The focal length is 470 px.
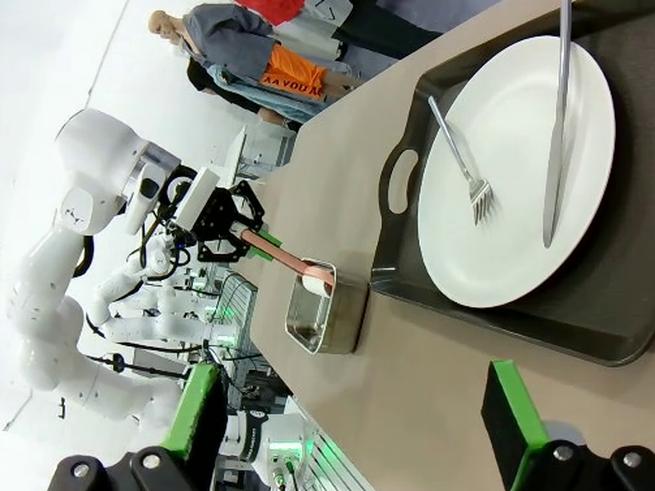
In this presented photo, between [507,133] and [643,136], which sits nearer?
[643,136]

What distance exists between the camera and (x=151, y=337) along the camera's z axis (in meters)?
2.09

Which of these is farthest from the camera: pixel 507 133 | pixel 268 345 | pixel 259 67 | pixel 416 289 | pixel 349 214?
pixel 259 67

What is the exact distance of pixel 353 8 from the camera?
2062mm

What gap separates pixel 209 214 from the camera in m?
0.63

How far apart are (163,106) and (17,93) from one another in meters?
1.59

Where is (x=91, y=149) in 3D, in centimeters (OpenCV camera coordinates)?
(-31.5, -12.7, 56.7)

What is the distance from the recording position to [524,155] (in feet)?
1.29

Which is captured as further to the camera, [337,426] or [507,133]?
[337,426]

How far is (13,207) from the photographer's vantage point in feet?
13.07

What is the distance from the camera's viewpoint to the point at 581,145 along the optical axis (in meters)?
0.32

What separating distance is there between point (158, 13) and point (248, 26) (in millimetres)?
661

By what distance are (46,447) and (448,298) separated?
4289 millimetres

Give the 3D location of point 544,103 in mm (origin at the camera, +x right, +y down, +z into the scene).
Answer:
(191, -127, 376)

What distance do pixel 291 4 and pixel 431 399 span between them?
2152mm

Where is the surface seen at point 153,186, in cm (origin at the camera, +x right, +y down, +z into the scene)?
(-22.4, -7.4, 57.4)

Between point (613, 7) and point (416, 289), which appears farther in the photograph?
point (416, 289)

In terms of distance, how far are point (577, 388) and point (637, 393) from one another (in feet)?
0.17

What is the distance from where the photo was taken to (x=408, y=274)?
1.805ft

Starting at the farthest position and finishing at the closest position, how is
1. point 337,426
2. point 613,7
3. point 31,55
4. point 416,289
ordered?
point 31,55
point 337,426
point 416,289
point 613,7

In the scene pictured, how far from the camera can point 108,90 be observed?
4281mm

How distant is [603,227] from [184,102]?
481.5 cm

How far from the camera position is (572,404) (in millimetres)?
295
